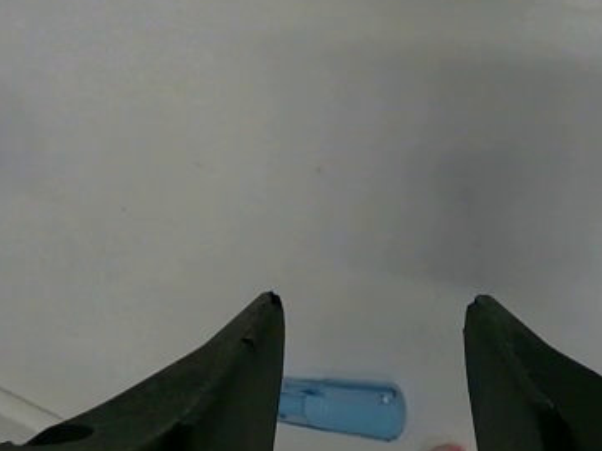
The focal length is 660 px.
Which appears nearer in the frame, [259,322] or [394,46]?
[259,322]

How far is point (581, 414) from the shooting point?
0.08 metres

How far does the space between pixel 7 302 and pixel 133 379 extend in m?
0.10

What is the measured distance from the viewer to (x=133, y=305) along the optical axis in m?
0.38

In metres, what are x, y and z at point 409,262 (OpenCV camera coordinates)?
(0.048, 0.016, 0.288)

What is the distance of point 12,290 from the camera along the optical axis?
0.42m

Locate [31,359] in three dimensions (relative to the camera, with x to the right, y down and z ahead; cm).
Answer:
(-16.7, 8.4, 43.8)

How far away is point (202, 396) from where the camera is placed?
0.09m

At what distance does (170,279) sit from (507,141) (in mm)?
193

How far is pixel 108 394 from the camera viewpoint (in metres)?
0.42

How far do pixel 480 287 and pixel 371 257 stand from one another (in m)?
0.05

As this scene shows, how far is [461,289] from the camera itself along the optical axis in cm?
28.0

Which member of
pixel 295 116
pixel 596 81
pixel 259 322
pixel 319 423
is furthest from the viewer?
pixel 319 423

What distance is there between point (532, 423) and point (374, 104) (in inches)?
8.03

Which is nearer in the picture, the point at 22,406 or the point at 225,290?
the point at 225,290

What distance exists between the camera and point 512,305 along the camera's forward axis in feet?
0.89

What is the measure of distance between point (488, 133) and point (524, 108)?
0.056 ft

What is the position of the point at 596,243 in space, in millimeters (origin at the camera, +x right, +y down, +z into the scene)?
(115, 7, 246)

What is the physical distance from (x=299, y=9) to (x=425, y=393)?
0.18 m

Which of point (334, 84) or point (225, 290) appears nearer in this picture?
point (334, 84)

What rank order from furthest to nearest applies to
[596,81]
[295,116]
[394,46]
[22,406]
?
1. [22,406]
2. [295,116]
3. [394,46]
4. [596,81]

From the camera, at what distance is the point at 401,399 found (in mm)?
313

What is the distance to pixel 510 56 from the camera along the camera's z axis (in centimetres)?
23.8
